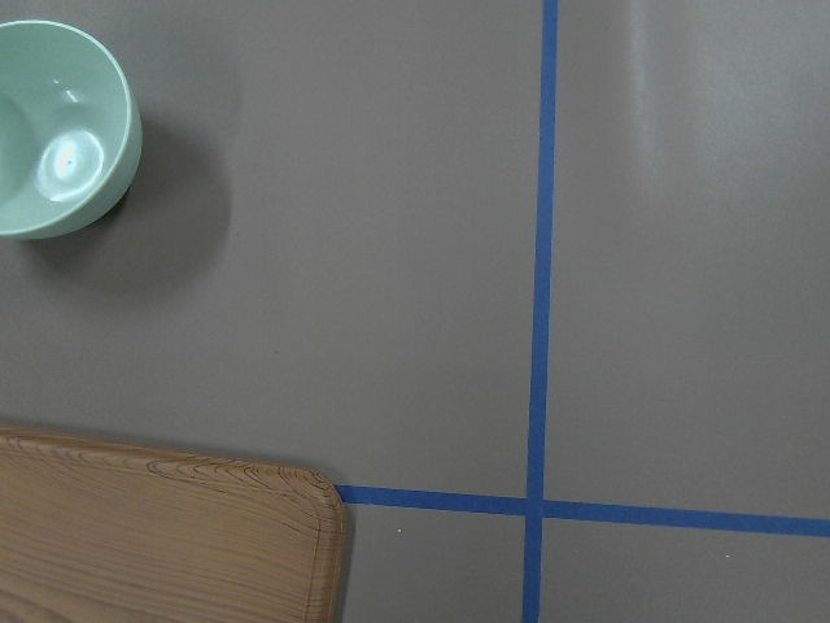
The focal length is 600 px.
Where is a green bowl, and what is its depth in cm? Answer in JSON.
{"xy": [59, 129], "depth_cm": 39.7}
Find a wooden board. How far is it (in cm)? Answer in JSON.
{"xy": [156, 532], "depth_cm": 34.7}
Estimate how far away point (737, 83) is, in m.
0.402
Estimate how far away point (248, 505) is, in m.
0.349
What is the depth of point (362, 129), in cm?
40.2
